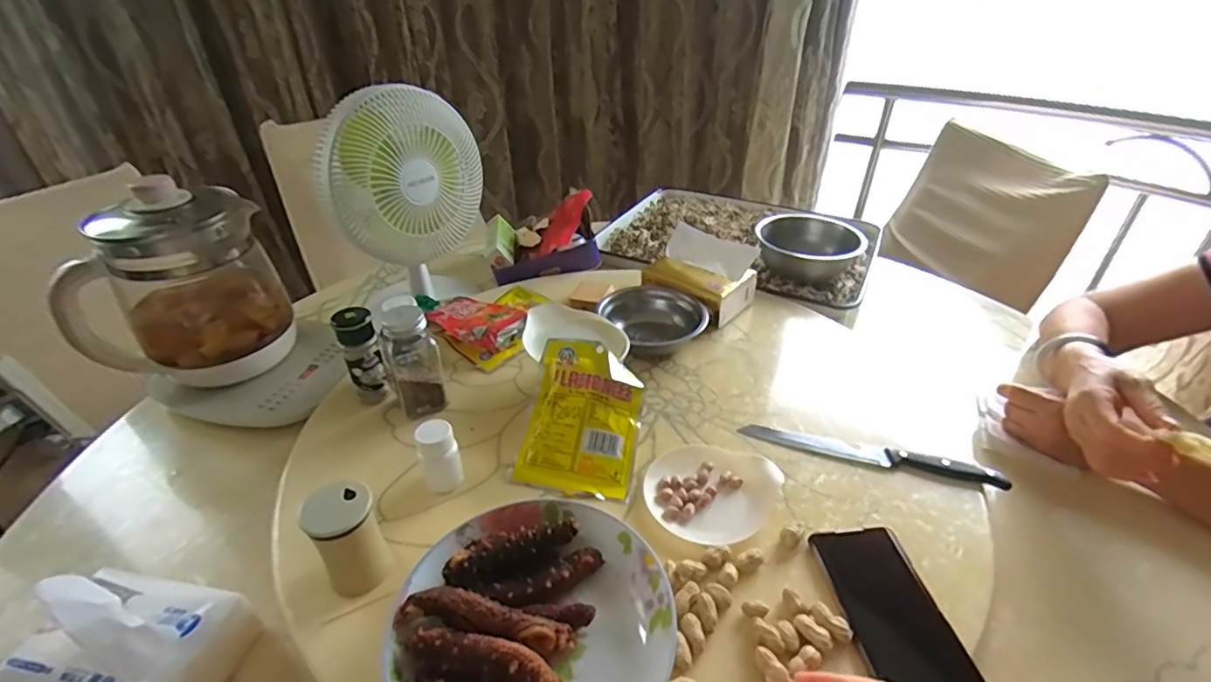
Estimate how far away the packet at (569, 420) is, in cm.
56.1
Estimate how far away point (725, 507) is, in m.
0.505
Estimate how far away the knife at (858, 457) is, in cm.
55.0
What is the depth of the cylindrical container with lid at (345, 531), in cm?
43.7
